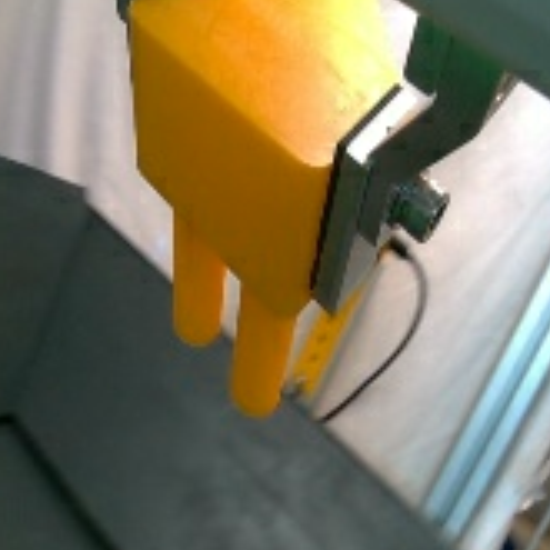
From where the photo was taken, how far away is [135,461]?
1.576ft

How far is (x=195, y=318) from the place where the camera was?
0.625ft

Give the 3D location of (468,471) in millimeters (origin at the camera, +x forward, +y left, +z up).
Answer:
(548, -193, -149)

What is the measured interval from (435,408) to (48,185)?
0.47 meters

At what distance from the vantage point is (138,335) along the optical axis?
0.55m

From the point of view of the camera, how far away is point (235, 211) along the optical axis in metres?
0.13

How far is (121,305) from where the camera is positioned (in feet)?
1.87

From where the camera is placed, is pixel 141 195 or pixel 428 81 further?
pixel 141 195

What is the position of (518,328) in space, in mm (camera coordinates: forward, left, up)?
(559, -244, -41)

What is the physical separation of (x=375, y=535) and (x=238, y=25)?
16.61 inches

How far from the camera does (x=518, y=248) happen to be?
1.884 feet

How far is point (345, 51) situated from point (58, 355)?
1.560 ft

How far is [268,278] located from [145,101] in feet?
0.16

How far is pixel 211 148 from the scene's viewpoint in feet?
0.41

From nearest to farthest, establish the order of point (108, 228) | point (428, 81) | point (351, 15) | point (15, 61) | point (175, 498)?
point (428, 81), point (351, 15), point (175, 498), point (108, 228), point (15, 61)

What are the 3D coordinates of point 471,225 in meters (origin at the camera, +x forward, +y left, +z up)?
(0.590, -0.209, 0.040)

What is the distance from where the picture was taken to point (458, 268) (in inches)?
23.20

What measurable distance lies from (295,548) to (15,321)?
0.32m

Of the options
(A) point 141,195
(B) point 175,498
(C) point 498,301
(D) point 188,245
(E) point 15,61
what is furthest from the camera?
(E) point 15,61

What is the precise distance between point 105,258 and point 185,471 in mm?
225

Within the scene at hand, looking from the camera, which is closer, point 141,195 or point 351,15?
point 351,15

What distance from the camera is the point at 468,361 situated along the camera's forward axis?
57.7cm

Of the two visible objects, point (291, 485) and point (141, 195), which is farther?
point (141, 195)
